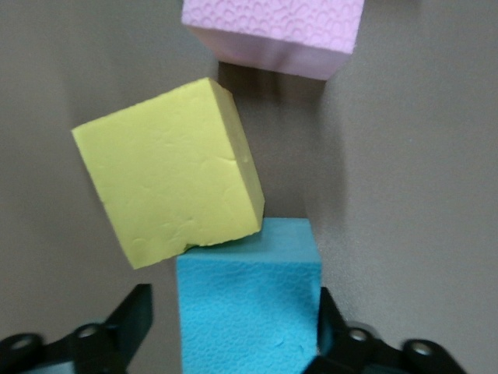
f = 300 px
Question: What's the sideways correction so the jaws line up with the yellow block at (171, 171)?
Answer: Around 2.1 cm to the left.

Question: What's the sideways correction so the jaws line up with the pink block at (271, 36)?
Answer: Around 1.7 cm to the right.

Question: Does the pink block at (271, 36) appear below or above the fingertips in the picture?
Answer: In the picture, the pink block at (271, 36) is above the fingertips.

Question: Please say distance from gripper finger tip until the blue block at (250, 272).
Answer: Close to 5.2 cm.

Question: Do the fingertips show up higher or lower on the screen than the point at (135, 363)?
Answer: In the shot, the fingertips appear higher than the point at (135, 363).

